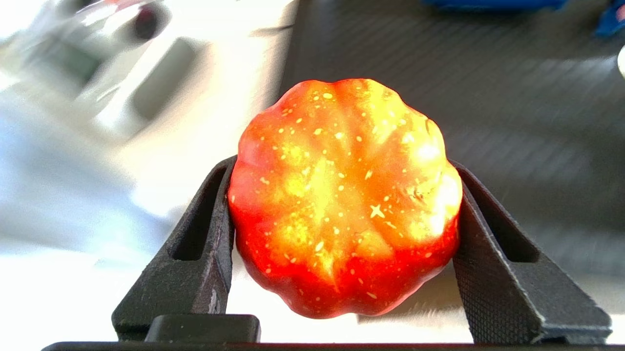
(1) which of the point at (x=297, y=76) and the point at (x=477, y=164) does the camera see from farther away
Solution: From the camera's viewpoint, the farther of the point at (x=297, y=76) and the point at (x=477, y=164) is the point at (x=297, y=76).
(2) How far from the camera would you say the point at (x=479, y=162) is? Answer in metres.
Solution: The photo places the point at (x=479, y=162) at a depth of 0.255 metres.
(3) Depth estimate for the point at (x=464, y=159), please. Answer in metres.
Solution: The photo places the point at (x=464, y=159) at a depth of 0.258 metres.
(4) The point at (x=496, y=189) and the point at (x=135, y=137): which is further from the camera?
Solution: Seen from the camera, of the point at (x=496, y=189) and the point at (x=135, y=137) the further one is the point at (x=135, y=137).
